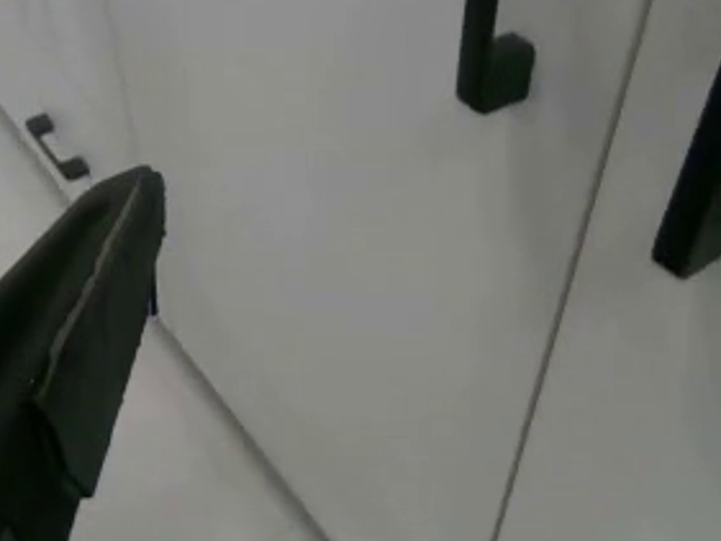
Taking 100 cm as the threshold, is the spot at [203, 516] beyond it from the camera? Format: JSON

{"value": false}

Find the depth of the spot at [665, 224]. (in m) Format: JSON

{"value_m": 0.210}

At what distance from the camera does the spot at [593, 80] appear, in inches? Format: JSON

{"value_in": 9.5}

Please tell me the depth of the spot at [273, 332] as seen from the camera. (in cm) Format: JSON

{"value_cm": 57.0}

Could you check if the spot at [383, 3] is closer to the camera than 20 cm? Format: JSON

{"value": false}

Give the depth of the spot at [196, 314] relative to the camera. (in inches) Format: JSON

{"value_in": 28.1}

